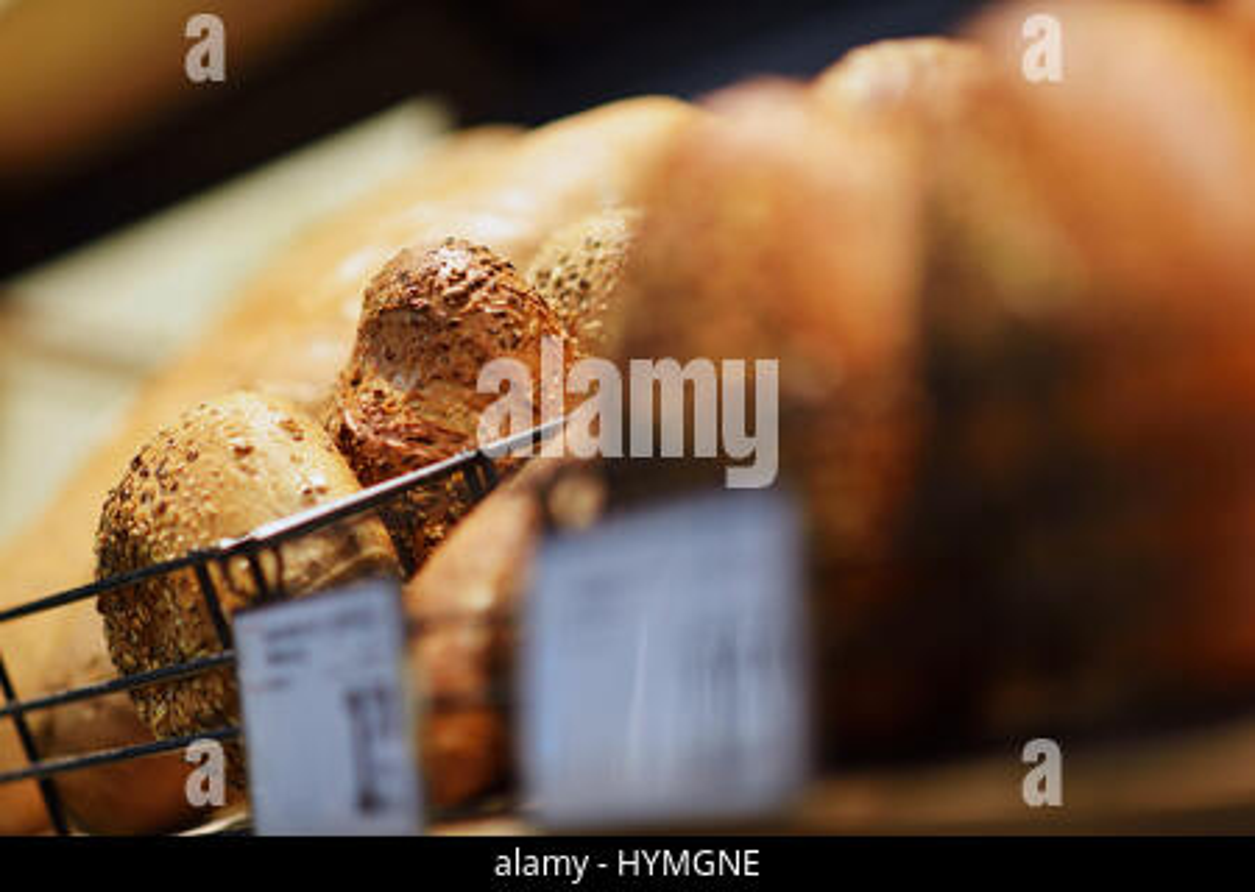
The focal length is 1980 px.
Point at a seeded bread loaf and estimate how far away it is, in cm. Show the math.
Position in the image: (204, 511)
Endpoints: (135, 703), (291, 405)
Size in the image = √((291 - 135)² + (703 - 405)²) = 336 px
True size ≈ 9.4 cm
Distance = focal length × true size / size in the image = 1980 × 9.4 / 336 = 55.4 cm
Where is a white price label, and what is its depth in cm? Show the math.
Position in the image: (667, 664)
Endpoints: (606, 823), (734, 491)
Size in the image = √((734 - 606)² + (823 - 491)²) = 356 px
True size ≈ 6.7 cm
Distance = focal length × true size / size in the image = 1980 × 6.7 / 356 = 37.3 cm
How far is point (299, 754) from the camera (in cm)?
47.4
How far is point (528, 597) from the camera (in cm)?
40.6
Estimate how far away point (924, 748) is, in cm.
34.9
